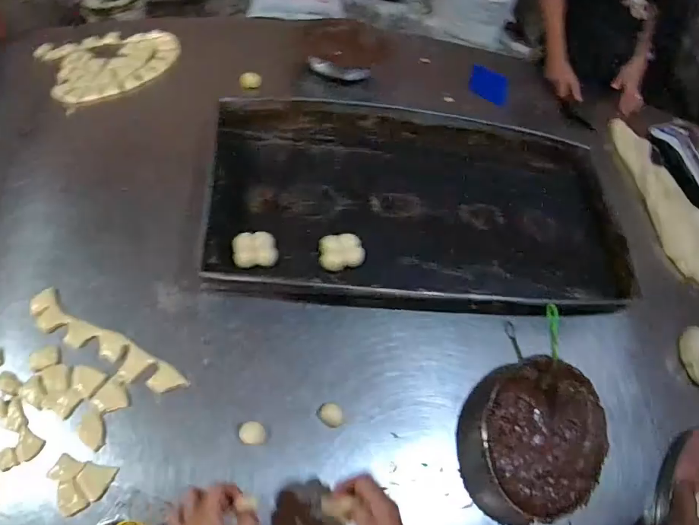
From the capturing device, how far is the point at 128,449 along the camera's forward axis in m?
0.54

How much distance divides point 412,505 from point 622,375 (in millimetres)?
485

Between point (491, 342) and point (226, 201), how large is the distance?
48.7cm

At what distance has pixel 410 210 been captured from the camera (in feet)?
2.63

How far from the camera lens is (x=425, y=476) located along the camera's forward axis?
61.5 cm

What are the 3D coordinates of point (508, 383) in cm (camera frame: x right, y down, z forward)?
(24.7, 16.9, 65.8)

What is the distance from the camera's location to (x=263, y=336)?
2.177ft

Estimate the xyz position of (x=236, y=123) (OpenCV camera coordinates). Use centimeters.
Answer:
(-19.0, -24.9, 79.3)

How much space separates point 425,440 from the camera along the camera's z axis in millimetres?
638

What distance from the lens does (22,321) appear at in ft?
1.89

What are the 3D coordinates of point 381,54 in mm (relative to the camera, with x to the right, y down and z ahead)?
(99, -471, 1004)

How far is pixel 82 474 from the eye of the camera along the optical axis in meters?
0.49

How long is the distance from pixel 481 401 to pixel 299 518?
0.994ft

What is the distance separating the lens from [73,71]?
2.798 ft

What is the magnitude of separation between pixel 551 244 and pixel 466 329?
0.25m

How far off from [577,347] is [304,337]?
0.49m

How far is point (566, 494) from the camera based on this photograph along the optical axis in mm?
607

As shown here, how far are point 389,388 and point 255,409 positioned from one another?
0.20 metres
